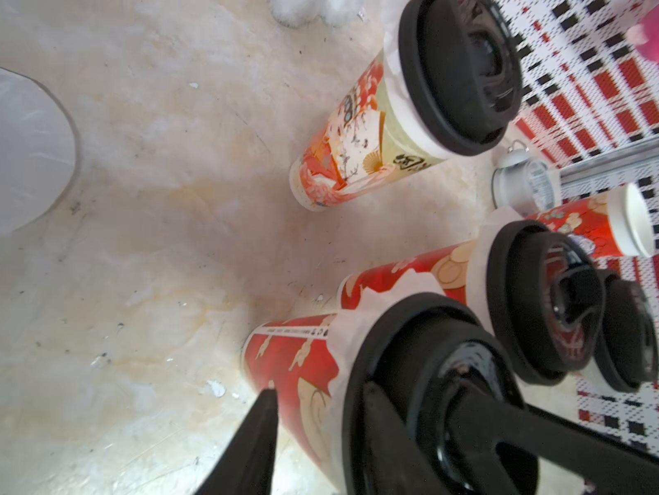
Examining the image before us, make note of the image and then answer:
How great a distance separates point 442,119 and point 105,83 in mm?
249

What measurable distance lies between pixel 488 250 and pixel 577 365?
2.77 inches

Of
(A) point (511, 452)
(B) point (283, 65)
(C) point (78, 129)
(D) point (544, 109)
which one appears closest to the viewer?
(A) point (511, 452)

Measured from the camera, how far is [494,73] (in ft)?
0.501

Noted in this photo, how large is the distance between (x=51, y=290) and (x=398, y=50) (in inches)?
9.82

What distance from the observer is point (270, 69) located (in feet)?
0.968

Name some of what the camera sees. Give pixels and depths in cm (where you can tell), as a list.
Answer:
- leak-proof paper (350, 338)
- milk tea cups (363, 140): 18.3 cm

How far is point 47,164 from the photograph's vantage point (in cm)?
17.9

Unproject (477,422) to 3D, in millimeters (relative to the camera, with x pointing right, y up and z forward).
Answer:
(47, -52, 91)

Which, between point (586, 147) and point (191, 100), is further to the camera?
point (586, 147)

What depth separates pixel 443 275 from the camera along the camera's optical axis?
7.34 inches

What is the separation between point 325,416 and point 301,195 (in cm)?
21.0

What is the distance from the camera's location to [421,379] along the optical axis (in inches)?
3.36

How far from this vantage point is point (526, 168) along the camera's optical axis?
0.490m

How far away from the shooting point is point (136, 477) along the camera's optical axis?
18.4 cm

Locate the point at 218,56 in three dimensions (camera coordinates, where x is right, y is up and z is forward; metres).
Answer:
(-0.109, 0.174, 0.264)

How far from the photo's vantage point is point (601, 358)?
0.696 ft

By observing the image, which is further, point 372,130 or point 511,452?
point 372,130
